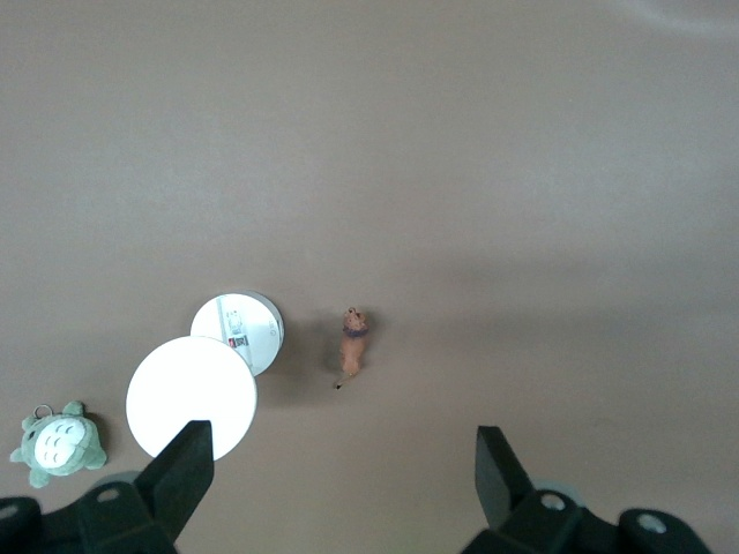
For this image, determine the depth of the surface at (x=495, y=70). Use millimeters.
Answer:
598 mm.
Camera distance of the point at (x=352, y=347) in millimeters?
Answer:
575 mm.
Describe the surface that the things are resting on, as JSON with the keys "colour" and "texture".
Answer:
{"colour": "greyish beige", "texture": "smooth"}
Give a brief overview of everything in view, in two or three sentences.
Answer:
A plain greyish-beige surface holds two round white objects close together, one of them with a printed label. A small brown animal figurine lies to their right, and a pale green and white plush toy with a metal ring is at the left. Two black gripper fingers reach in from the bottom edge.
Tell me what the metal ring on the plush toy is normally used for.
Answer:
It's normally used to attach the toy to something such as keys or a bag.
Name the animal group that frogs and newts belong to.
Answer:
Amphibians
